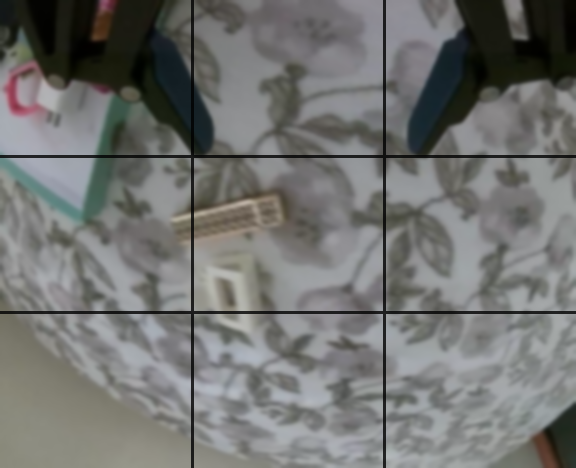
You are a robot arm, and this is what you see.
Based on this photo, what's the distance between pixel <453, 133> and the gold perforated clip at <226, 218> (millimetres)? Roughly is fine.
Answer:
164 millimetres
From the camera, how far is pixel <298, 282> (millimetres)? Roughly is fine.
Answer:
219 millimetres
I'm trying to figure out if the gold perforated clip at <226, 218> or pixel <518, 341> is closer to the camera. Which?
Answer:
the gold perforated clip at <226, 218>
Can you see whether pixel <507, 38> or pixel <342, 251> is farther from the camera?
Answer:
pixel <342, 251>
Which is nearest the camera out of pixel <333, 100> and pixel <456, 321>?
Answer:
pixel <333, 100>
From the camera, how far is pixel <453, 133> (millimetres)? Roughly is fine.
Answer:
166 millimetres
